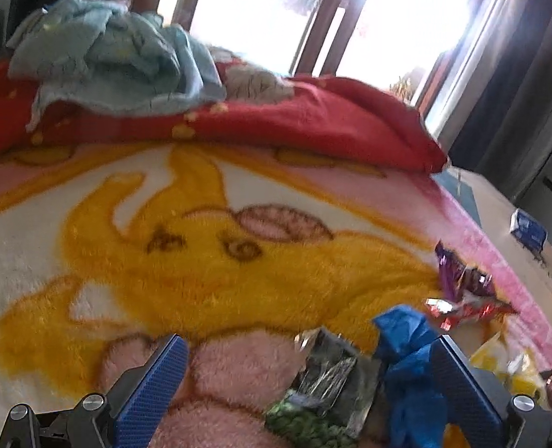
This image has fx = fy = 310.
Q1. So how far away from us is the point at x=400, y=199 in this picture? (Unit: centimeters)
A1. 35.9 cm

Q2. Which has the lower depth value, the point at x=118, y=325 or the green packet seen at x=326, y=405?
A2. the green packet seen at x=326, y=405

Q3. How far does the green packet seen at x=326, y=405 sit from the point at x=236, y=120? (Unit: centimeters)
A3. 29.4 cm

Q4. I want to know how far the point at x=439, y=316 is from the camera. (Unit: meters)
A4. 0.199 m

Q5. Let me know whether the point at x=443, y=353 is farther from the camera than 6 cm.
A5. yes

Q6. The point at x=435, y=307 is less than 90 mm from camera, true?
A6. no

